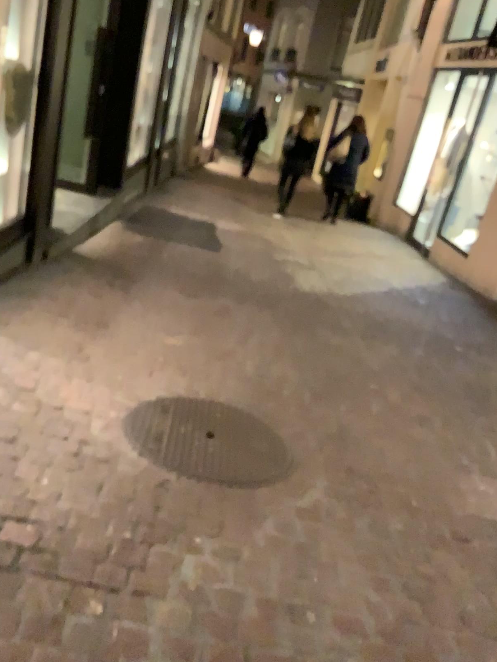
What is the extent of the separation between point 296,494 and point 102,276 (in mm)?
2657

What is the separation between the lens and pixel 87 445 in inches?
94.2

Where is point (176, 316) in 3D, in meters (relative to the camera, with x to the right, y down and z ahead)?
(-0.45, -0.09, 4.18)

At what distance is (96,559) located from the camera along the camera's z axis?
5.95ft

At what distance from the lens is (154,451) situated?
2.49 metres

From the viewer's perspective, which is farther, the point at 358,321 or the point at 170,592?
the point at 358,321

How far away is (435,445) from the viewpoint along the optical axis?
10.5 feet

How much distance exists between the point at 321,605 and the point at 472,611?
0.50 m

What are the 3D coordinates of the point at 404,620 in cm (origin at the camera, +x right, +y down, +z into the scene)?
(44, 82, 189)

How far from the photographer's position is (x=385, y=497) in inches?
101

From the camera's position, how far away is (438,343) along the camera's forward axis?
492cm

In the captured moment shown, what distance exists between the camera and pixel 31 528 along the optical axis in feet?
6.12

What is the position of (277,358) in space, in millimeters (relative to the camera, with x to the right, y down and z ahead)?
(171, 163, 3861)

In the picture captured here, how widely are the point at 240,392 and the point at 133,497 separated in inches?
46.7

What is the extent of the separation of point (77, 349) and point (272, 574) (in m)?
1.70

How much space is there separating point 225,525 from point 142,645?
609mm

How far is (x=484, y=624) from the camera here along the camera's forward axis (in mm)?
1972

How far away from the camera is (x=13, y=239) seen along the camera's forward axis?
4070 mm

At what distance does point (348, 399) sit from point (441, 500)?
3.10 ft
